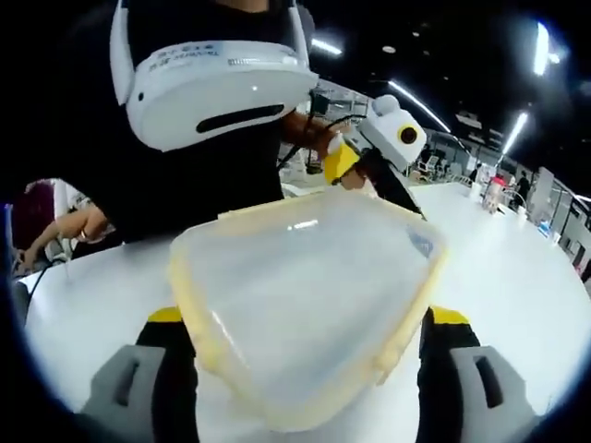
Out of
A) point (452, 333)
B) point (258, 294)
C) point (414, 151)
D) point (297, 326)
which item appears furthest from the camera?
point (414, 151)

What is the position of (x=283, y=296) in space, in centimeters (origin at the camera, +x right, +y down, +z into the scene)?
(-2.2, 6.7, 17.2)

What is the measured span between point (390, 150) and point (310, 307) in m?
0.196

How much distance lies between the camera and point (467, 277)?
21.7 cm

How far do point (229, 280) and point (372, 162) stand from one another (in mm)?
215

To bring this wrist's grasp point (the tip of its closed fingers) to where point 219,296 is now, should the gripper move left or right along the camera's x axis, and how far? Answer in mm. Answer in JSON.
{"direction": "left", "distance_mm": 92}

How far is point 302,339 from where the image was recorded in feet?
0.442

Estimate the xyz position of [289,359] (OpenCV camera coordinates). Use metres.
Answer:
(-0.013, 0.099, 0.118)

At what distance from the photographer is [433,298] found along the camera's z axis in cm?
18.3

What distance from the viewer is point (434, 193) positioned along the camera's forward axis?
0.666 m

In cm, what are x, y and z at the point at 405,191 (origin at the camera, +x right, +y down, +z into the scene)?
(12.4, -4.2, 21.9)

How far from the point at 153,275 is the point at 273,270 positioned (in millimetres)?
142

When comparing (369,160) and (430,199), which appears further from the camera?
(430,199)

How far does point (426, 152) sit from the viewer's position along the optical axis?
4601mm

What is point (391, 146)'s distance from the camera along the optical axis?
20.2cm

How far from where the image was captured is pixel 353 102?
12.643ft

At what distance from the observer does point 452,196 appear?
0.699m

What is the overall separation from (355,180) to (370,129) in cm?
7.1

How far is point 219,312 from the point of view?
0.145 m

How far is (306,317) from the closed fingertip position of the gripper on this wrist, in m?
0.037

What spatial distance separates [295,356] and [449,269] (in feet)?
0.836

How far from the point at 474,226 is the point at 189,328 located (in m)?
0.642

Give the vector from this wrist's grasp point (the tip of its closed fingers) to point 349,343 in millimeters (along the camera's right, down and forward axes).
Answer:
(22, 38, 2)

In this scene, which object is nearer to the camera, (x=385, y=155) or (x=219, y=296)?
(x=219, y=296)

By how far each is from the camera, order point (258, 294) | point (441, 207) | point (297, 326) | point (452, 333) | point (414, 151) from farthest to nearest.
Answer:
1. point (441, 207)
2. point (414, 151)
3. point (258, 294)
4. point (297, 326)
5. point (452, 333)

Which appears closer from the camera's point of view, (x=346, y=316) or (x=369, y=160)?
(x=346, y=316)

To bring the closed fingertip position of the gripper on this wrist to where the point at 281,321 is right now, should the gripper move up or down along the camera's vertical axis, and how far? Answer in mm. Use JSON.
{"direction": "down", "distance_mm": 26}
